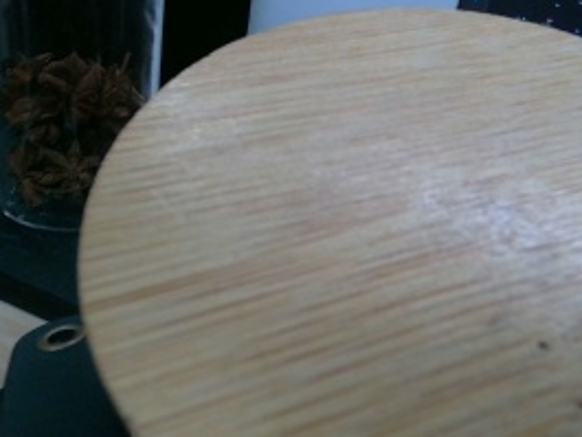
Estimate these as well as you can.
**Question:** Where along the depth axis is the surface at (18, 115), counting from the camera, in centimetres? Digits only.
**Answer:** 17.4

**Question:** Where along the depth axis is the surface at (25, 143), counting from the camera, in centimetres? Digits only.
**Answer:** 17.7

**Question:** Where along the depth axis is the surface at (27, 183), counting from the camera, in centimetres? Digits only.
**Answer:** 18.1

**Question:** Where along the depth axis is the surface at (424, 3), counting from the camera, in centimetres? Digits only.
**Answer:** 174.4

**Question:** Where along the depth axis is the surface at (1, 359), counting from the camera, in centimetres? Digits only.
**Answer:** 36.1

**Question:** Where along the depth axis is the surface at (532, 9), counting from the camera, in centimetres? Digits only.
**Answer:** 169.2

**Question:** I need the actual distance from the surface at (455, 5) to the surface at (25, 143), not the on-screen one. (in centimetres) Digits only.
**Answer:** 187.3

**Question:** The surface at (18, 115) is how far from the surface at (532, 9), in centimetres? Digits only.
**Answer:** 197.7

